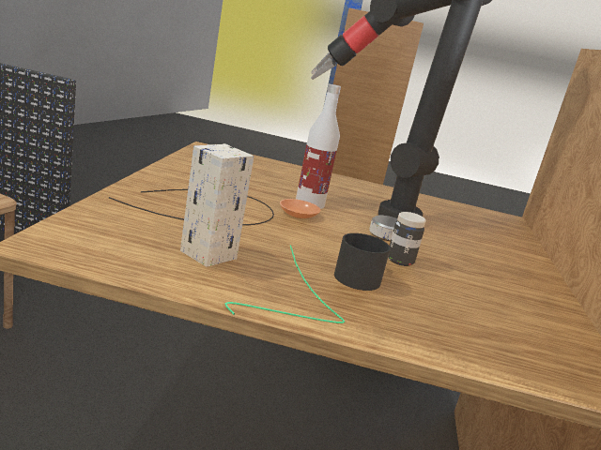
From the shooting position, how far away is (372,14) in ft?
4.881

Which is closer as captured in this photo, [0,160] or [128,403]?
[128,403]

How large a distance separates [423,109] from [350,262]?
1.665 feet

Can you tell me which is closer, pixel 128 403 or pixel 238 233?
pixel 238 233

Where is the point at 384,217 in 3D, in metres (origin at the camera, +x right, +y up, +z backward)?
(0.200, 0.019, -1.351)

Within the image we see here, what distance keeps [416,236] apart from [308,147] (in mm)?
379

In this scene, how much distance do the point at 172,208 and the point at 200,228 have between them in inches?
10.40

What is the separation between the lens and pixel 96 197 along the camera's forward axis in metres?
1.210

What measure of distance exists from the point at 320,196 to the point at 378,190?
340 mm

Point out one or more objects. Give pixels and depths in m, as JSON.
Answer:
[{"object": "mug", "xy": [362, 262], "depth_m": 1.016}, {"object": "box", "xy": [216, 203], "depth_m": 0.960}, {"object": "can", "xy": [382, 227], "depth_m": 1.294}]

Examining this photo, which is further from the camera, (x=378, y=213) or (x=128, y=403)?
(x=128, y=403)

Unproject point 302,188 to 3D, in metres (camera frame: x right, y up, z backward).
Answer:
(0.006, 0.090, -1.411)

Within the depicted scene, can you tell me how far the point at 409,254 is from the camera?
1.167 metres

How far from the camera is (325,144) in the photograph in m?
1.361

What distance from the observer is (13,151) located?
8.148 ft

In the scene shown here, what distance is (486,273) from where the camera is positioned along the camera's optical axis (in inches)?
48.58

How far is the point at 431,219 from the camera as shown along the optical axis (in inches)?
59.96

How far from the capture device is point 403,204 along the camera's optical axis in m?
1.422
